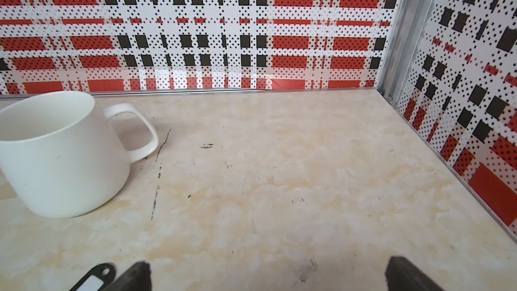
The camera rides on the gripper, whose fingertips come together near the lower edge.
Q: If the end effector travels 15 cm straight along where it's pointed, does it stop short of the white mug near (60,154)?
A: No.
Q: Should the end effector go left or right so it's aligned with the white mug near (60,154)?
A: left
